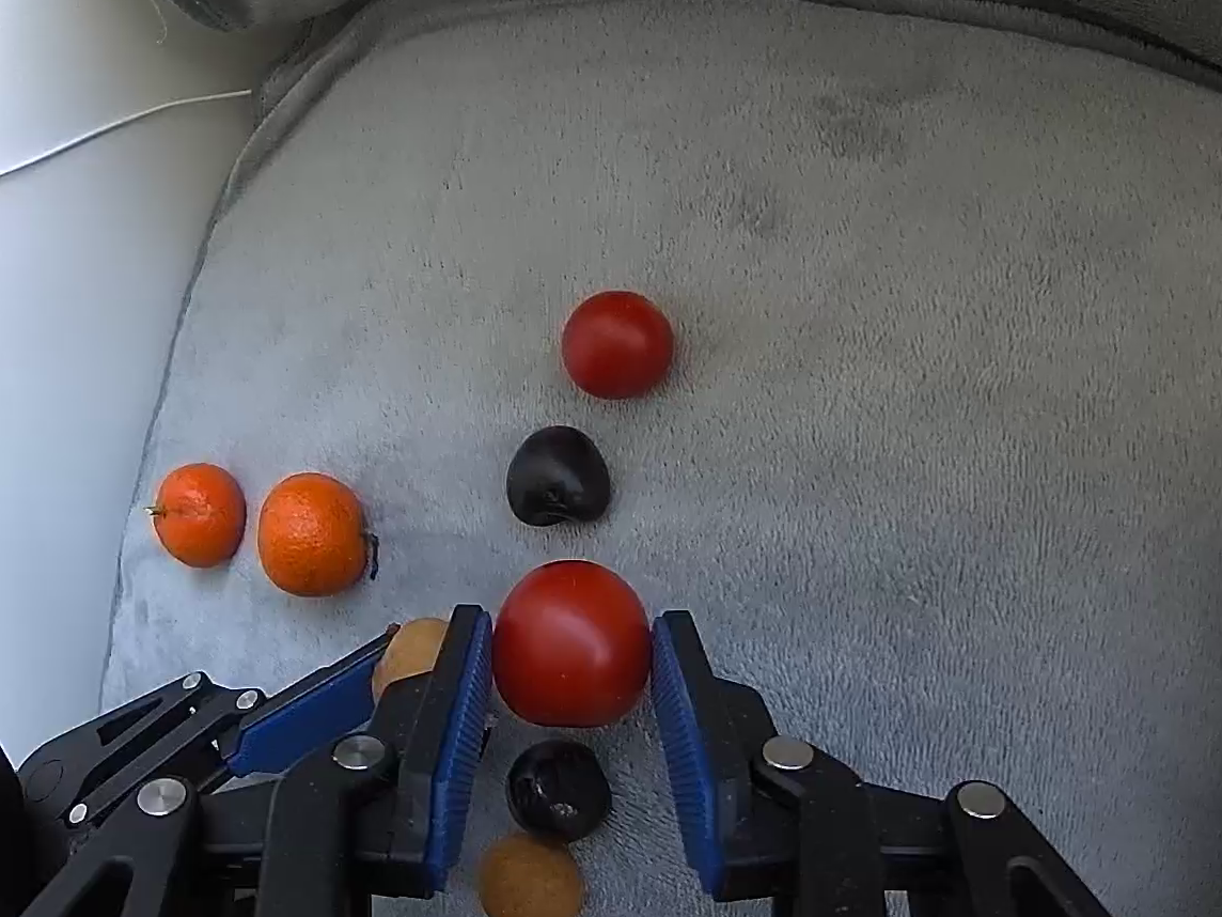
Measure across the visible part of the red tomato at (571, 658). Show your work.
Real size ~ 3.3 cm
Endpoints: (571, 560), (571, 726)
Apparent size = 726 - 560 = 166 px
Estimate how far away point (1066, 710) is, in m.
0.090
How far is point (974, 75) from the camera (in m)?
0.113
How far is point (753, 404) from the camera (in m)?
0.136
